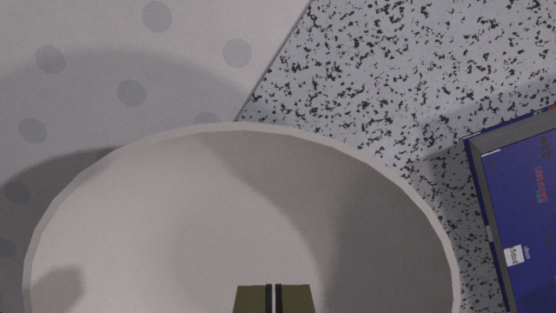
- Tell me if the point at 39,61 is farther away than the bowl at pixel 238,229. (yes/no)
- no
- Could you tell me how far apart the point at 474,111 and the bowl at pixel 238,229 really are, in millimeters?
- Roughly 116 millimeters in a straight line.
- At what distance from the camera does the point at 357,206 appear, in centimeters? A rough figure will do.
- The depth is 19 centimeters.
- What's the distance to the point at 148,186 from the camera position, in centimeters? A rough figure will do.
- I'd estimate 18 centimeters.
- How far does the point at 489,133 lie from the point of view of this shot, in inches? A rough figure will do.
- 7 inches, roughly.
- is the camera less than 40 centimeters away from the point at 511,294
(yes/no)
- yes
